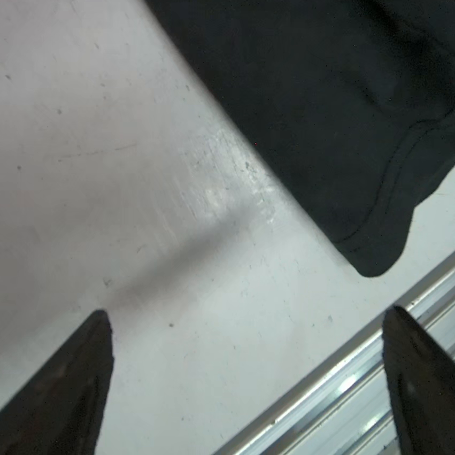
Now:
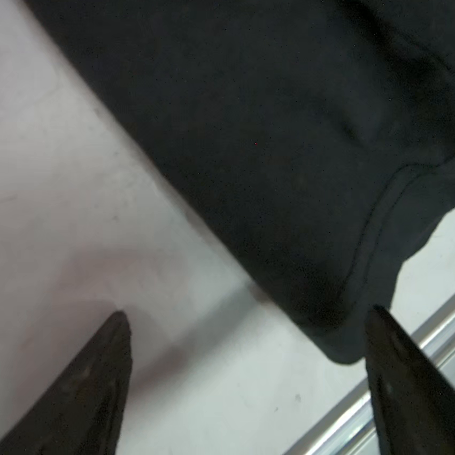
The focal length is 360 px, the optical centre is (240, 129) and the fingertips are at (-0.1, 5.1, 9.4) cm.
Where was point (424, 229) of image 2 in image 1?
[434, 174]
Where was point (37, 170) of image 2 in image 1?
[150, 126]
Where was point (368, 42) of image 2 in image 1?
[382, 29]
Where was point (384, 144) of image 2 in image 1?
[397, 105]
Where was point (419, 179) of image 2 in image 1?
[428, 133]
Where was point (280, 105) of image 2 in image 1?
[315, 82]
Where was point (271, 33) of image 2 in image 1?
[308, 31]
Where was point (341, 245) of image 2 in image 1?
[367, 183]
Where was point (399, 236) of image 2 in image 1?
[413, 178]
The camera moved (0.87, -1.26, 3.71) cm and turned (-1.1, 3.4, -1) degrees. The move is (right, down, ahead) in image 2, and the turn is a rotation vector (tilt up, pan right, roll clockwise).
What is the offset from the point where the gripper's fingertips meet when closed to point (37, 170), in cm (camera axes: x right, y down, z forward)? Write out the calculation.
Match in image 1: (150, 126)
Lens distortion: small
Corrected for the turn = (150, 126) rotated by (1.1, -3.4, 1) degrees = (127, 117)
Parallax in x = 127 - 37 = 90 px
Pixels from centre = 127 - 240 = -113 px
Depth = (focal length * move right - pixels from centre * move ahead) / parallax = (360 * 0.87 - (-113) * 3.71) / 90 = (313.2 - (-419.23)) / 90 = 732.43 / 90 = 8.1 cm
Right of the camera = (x - centre x) * depth / focal length = (37 - 240) * 8.1 / 360 = -4.6 cm
Down from the camera = (y - centre y) * depth / focal length = (170 - 129) * 8.1 / 360 = 0.9 cm
Offset = (right, down, depth) - fingertips = (-4.6, 0.9, 8.1) - (-0.1, 5.1, 9.4) = (-4.5, -4.2, -1.3) cm
Would closing now pinch that exact spot? no
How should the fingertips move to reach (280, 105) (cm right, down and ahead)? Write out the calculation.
Match in image 1: (315, 82)
Lens distortion: small
Corrected for the turn = (315, 82) rotated by (1.1, -3.4, 1) degrees = (294, 77)
Parallax in y = 77 - 105 = -28 px
Pixels from centre = 77 - 129 = -52 px
Depth = (focal length * move down - pixels from centre * move ahead) / parallax = (360 * (-1.26) - (-52) * 3.71) / (-28) = (-453.6 - (-192.92)) / (-28) = -260.68 / (-28) = 9.3 cm
Right of the camera = (x - centre x) * depth / focal length = (280 - 240) * 9.3 / 360 = 1.0 cm
Down from the camera = (y - centre y) * depth / focal length = (105 - 129) * 9.3 / 360 = -0.6 cm
Offset = (right, down, depth) - fingertips = (1.0, -0.6, 9.3) - (-0.1, 5.1, 9.4) = (1.1, -5.7, -0.1) cm
Would closing now pinch that exact spot? no
